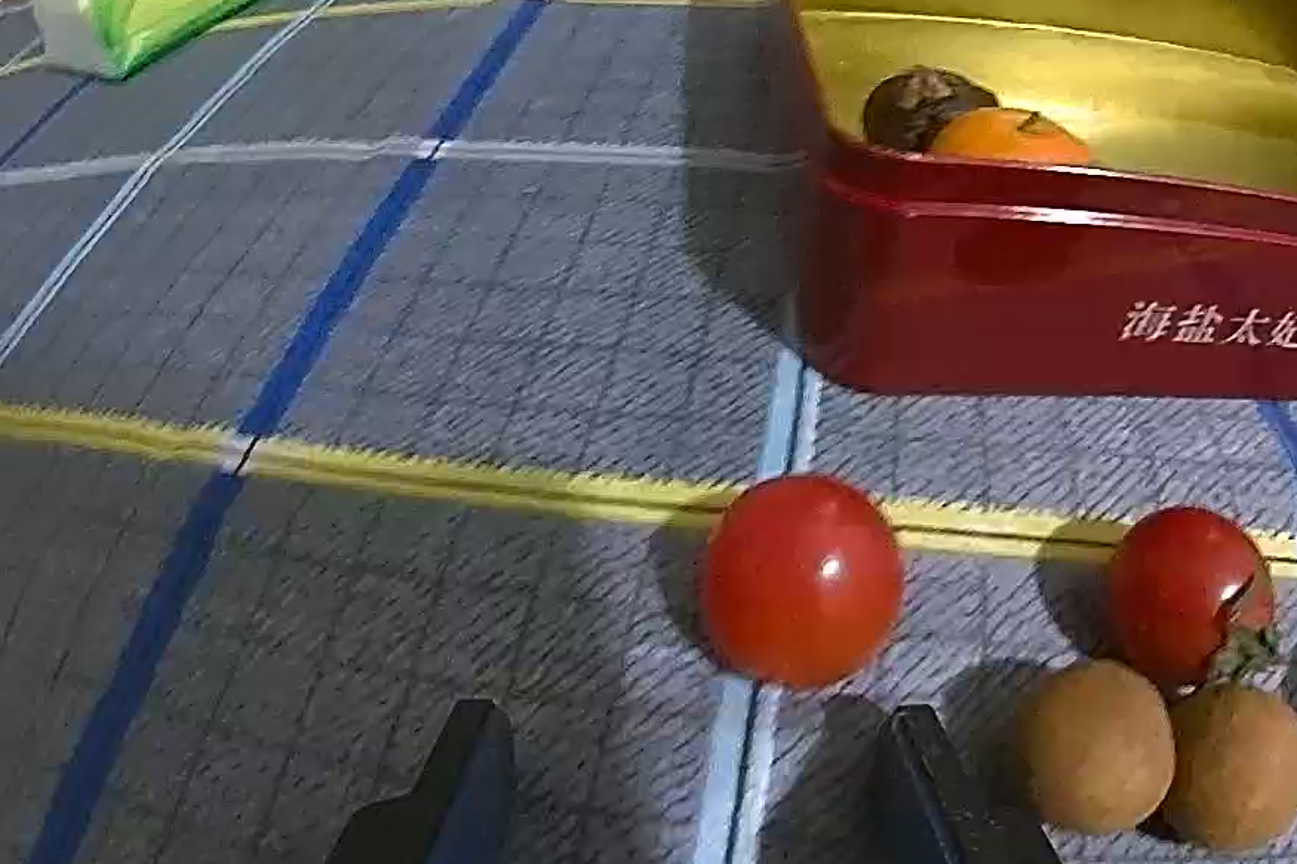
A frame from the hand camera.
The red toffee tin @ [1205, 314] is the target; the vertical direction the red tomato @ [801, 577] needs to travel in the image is up.
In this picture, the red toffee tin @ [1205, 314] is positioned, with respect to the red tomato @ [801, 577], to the right.
